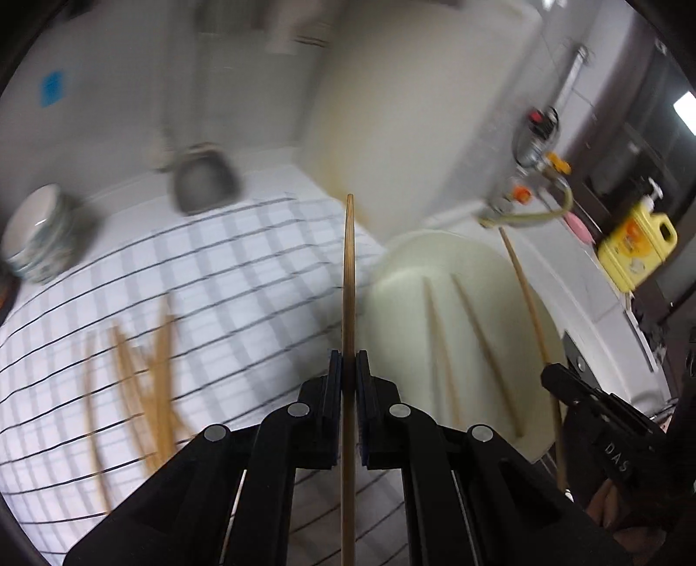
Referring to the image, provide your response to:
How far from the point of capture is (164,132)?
25.7cm

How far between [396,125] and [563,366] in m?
0.318

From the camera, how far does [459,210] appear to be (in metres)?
0.464

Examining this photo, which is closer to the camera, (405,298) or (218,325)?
(218,325)

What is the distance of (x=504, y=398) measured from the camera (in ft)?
0.878

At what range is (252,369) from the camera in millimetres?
238

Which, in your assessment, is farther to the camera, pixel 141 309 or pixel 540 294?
pixel 540 294

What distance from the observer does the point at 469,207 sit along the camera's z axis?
49.1 cm

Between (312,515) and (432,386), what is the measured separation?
0.176 meters

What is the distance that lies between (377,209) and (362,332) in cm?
19.0

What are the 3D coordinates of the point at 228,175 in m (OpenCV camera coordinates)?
(-0.164, -0.159, 0.316)

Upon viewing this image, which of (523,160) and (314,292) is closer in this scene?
(314,292)

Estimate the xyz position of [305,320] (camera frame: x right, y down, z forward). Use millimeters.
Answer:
(-45, 31, 284)

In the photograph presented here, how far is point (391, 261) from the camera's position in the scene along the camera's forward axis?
297 mm

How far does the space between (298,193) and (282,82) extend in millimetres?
194

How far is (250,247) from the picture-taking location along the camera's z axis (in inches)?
12.40

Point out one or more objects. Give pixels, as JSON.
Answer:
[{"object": "long wooden chopstick", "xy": [349, 270]}]

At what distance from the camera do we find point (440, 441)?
0.062 meters
